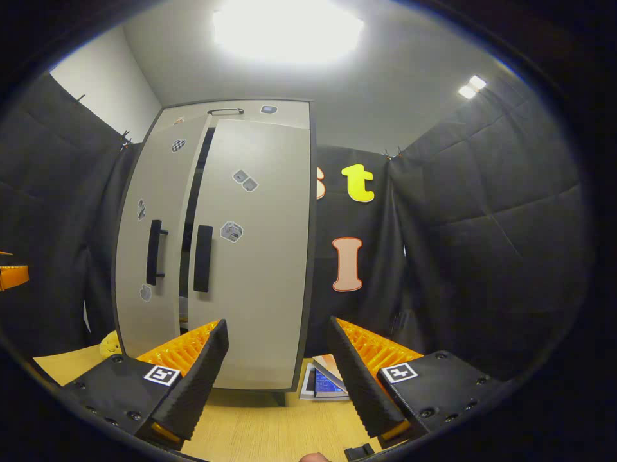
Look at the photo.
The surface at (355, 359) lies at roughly 8.7 cm from the camera.
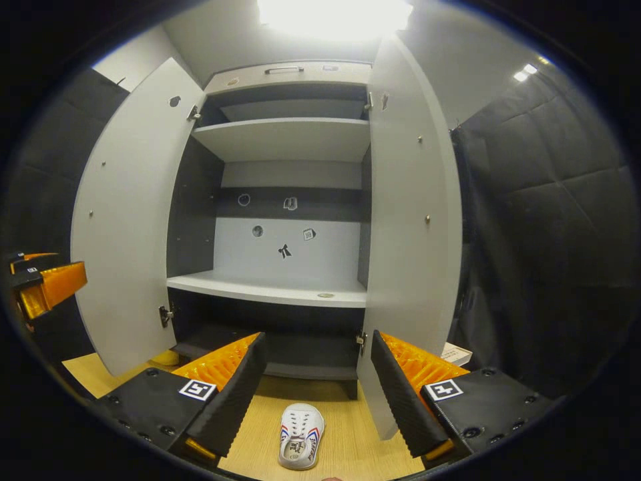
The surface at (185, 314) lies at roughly 45.4 cm from the camera.
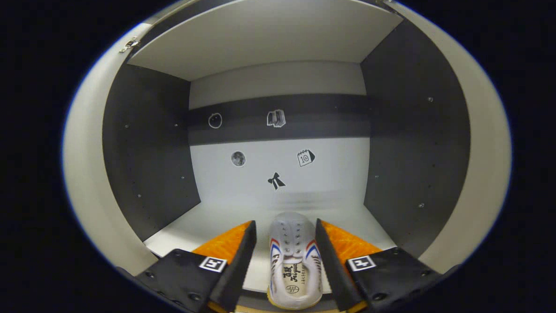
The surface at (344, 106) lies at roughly 31.2 cm from the camera.
